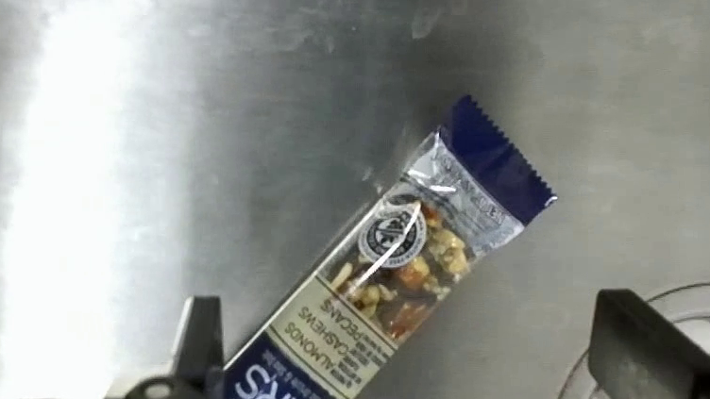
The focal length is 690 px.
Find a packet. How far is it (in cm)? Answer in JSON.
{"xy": [470, 193], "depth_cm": 20.7}
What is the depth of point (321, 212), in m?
0.214
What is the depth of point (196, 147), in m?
0.205
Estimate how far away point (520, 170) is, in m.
0.210
